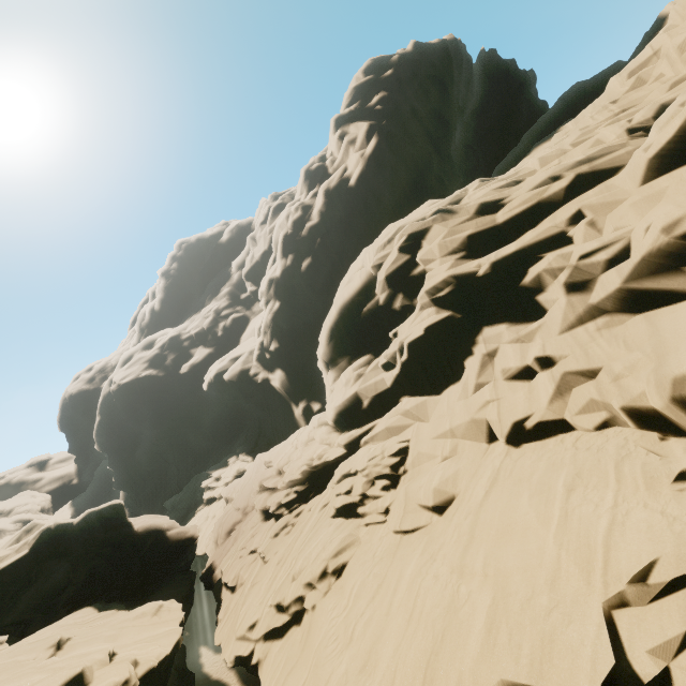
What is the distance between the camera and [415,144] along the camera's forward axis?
36531 millimetres

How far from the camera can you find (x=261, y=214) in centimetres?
6581

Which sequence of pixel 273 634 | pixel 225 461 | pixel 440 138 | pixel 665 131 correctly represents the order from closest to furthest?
pixel 665 131
pixel 273 634
pixel 440 138
pixel 225 461

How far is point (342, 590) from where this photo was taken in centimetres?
1212

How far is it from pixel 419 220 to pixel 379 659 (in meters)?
17.7

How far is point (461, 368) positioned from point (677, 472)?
8813 millimetres

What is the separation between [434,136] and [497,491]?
134 ft

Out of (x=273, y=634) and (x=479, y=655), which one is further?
(x=273, y=634)

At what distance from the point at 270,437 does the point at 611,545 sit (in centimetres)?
4069

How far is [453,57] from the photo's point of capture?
41.9 meters

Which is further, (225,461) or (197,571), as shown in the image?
(197,571)

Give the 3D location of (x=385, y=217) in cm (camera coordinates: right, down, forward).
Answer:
(452, -1345, 3662)

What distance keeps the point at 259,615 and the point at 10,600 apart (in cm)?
1363

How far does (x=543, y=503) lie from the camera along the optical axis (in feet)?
26.4

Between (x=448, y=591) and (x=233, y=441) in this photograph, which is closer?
(x=448, y=591)

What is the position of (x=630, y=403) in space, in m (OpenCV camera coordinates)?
(6.78, 1.43, 8.08)

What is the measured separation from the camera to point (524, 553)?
24.1 feet

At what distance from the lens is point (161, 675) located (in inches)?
447

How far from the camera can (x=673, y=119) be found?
32.0ft

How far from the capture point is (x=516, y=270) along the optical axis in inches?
517

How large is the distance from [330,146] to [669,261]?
41.9 m

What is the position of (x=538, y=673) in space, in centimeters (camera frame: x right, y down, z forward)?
(295, 499, 518)

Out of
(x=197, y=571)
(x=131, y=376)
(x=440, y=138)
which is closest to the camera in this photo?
(x=440, y=138)
